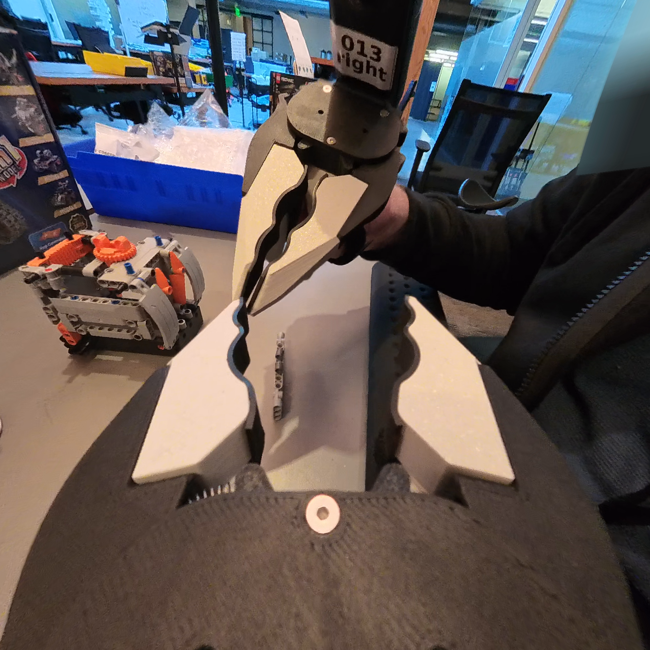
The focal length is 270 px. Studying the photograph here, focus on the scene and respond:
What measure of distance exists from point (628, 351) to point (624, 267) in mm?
61

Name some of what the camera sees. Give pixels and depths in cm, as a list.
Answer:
- table [70, 404]: 22.9 cm

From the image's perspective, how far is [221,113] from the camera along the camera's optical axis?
0.538 m

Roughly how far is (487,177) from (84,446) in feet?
7.059

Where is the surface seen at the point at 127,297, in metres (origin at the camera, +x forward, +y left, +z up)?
(0.212, 0.154, 0.021)

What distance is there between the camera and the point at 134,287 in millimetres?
208

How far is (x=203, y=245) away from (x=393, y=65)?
1.253 ft

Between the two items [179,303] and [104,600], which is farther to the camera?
[179,303]

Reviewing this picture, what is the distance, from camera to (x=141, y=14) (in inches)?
114.89

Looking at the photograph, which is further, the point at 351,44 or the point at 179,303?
the point at 179,303

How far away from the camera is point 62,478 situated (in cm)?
19.0

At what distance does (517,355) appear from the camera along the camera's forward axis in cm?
24.4

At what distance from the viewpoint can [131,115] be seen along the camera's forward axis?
7.926 ft

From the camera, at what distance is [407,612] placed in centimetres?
3.9

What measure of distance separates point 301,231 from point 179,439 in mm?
120

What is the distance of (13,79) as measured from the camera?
30.1cm

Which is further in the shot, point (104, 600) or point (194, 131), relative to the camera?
point (194, 131)

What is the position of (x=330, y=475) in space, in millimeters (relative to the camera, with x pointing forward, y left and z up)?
(214, -4, -118)
